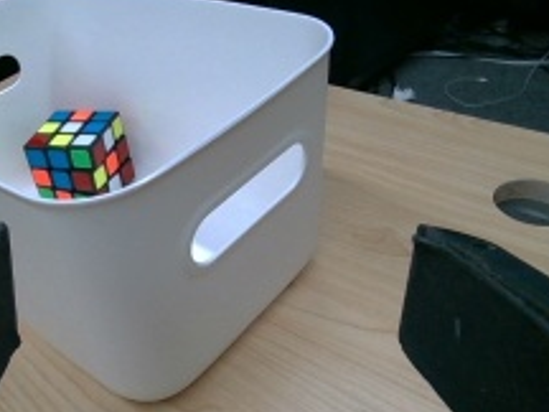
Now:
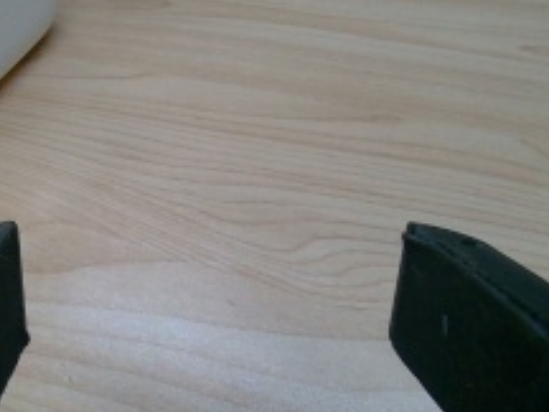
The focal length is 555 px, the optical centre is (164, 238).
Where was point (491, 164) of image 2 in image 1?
out of view
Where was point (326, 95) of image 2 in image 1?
out of view
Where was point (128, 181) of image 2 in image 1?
out of view
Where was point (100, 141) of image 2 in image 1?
[347, 394]
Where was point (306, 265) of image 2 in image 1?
out of view
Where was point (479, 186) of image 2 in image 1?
out of view
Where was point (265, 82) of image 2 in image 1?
hidden
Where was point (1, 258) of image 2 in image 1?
on the gripper
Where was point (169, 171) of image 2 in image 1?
out of view
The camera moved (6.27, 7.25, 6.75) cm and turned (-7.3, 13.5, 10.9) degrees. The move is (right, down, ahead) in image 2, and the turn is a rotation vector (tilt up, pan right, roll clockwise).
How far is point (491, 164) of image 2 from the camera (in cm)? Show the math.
Match in image 1: out of view, so can't triangulate
Depth ≈ 20.4 cm
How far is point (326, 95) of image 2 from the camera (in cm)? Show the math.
Match in image 1: out of view, so can't triangulate
Depth ≈ 24.0 cm
